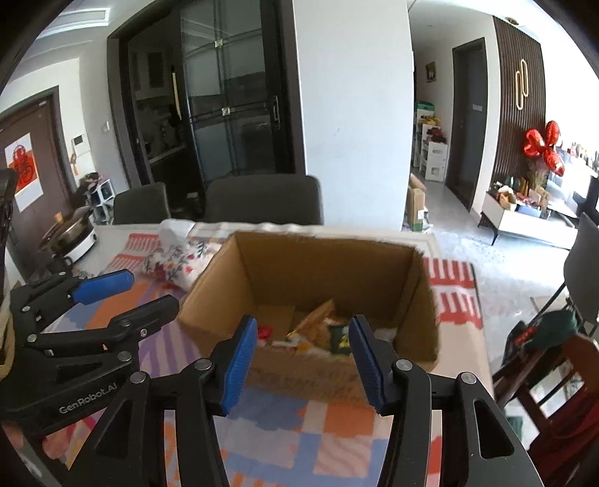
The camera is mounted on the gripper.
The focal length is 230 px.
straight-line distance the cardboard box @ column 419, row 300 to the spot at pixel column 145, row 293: 0.511 m
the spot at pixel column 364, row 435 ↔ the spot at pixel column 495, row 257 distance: 2.048 m
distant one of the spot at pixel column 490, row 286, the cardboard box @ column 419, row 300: the spot at pixel column 490, row 286
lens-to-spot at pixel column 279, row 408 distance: 0.244 m
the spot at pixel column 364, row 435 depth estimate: 0.206 m
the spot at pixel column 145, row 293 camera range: 0.419 m
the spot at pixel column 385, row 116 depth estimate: 0.970 m
